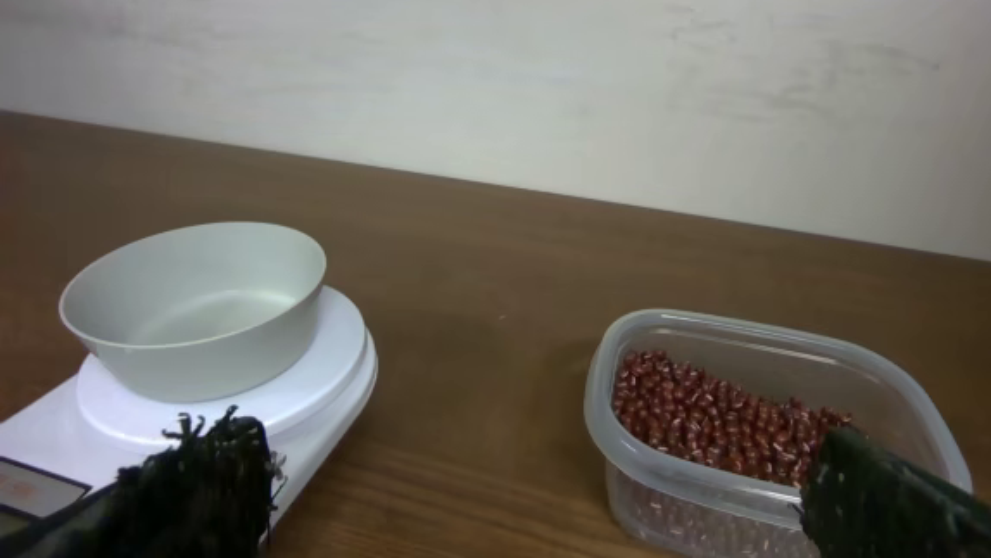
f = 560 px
Q: Relative to where the hand is now, is the white scale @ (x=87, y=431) left or right?
[A] left [B] right
A: A
Q: What's the lateral misalignment of the bowl @ (x=190, y=310) relative to the jaws?
[A] right by 21.5 centimeters [B] left by 21.5 centimeters
A: B
Q: What is the forward (approach-axis) distance from the jaw tips to the bowl @ (x=190, y=310)?
[A] 21.4 centimeters [B] 7.0 centimeters [C] 12.2 centimeters
A: A
